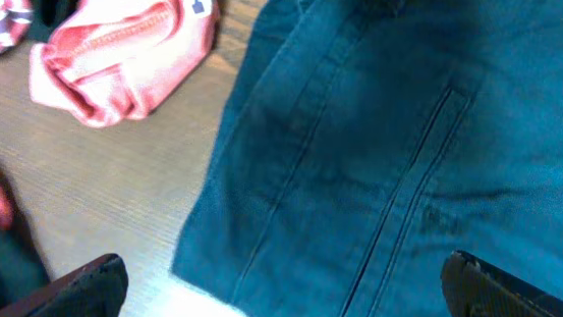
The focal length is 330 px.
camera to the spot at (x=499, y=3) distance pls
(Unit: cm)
approx. 16.2 cm
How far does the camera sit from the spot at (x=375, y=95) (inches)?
approx. 6.9 in
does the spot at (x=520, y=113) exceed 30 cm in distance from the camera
no
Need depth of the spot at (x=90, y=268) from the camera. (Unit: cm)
approx. 8.0 cm
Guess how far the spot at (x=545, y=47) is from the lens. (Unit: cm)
approx. 16.7 cm
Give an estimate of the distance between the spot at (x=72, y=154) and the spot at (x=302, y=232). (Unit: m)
approx. 0.155 m
